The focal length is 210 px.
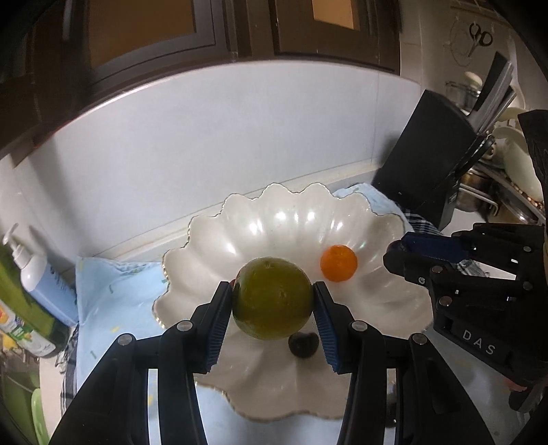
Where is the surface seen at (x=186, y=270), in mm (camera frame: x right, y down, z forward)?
(-94, 42, 216)

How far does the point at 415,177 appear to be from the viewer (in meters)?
0.28

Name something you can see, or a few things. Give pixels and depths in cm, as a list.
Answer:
- white scalloped bowl (219, 223): 26.4 cm
- green citrus (273, 303): 9.3 cm

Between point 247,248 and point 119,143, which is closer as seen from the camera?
point 119,143

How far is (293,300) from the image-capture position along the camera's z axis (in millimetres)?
96

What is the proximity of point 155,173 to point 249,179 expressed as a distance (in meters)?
0.13

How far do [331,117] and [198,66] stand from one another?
0.23 m

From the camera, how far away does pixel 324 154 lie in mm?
323

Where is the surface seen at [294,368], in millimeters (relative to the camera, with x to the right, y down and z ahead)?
(21, 125, 164)

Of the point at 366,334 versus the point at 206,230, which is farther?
the point at 206,230

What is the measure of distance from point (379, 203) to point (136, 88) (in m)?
0.38

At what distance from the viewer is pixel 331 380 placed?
14.6 centimetres

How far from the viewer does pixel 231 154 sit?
0.837 feet

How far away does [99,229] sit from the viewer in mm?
217

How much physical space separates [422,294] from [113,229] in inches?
14.79

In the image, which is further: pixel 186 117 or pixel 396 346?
pixel 186 117

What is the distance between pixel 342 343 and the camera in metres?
0.07

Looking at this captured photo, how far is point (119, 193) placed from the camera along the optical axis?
0.21 meters
